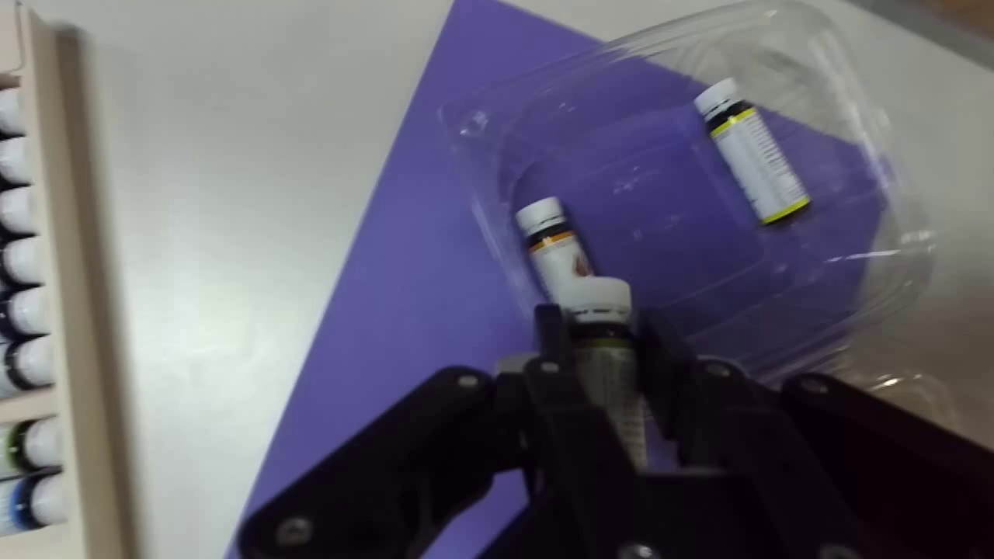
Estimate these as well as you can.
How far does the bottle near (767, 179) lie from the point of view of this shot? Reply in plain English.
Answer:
Seen from the camera, the bottle near (767, 179) lies at a depth of 28.0 centimeters.
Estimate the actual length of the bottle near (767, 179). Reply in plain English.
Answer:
Physically, the bottle near (767, 179) is about 7.5 centimeters in length.
